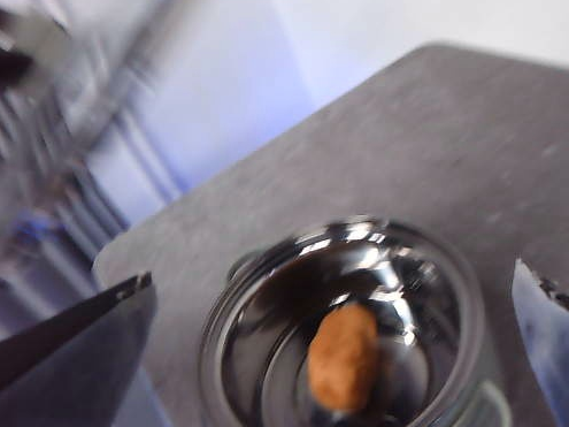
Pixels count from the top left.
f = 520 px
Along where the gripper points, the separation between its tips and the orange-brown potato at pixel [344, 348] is 24.2 cm.
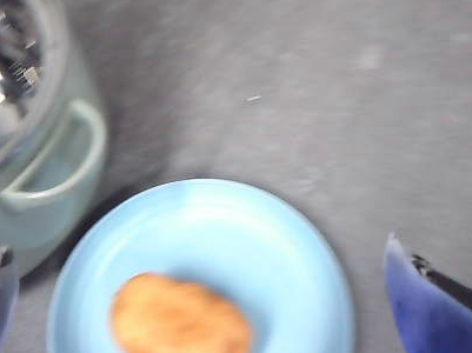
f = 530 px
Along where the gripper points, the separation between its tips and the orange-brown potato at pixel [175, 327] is 14.4 cm.
